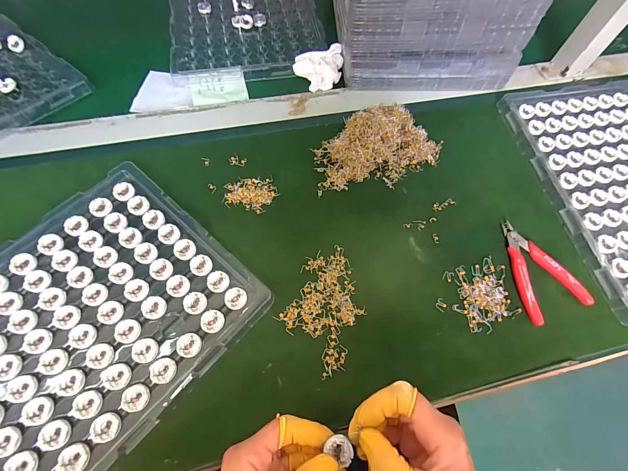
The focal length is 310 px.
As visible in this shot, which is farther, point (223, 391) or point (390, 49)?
point (390, 49)

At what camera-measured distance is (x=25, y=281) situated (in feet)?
1.081

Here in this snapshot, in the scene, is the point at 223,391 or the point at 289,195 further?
the point at 289,195

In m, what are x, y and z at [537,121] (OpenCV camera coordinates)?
(0.334, -0.171, 0.454)

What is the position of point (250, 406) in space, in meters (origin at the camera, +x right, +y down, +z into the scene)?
(-0.063, 0.168, 0.303)

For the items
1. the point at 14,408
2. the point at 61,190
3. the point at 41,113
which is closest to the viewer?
the point at 14,408

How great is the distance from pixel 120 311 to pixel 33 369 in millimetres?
86

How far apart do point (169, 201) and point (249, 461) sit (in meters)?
0.288

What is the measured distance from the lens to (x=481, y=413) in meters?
0.939

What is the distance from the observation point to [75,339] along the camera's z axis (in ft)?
1.015

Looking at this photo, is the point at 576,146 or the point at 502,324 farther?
the point at 576,146

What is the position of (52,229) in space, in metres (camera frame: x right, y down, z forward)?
(-0.292, -0.007, 0.349)

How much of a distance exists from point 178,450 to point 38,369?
15.5cm

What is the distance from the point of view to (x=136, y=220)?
0.365 metres

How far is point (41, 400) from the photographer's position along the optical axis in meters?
0.288

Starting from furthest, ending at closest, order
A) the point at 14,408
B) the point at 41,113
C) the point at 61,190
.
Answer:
the point at 41,113 > the point at 61,190 > the point at 14,408

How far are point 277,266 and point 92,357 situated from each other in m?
0.200

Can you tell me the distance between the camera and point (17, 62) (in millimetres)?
479

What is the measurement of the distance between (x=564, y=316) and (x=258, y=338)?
1.153 feet

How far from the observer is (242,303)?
1.092 feet

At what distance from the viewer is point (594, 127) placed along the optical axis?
1.487 feet

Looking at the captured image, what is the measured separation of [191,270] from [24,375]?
17.4 centimetres

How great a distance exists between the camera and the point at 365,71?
1.491ft
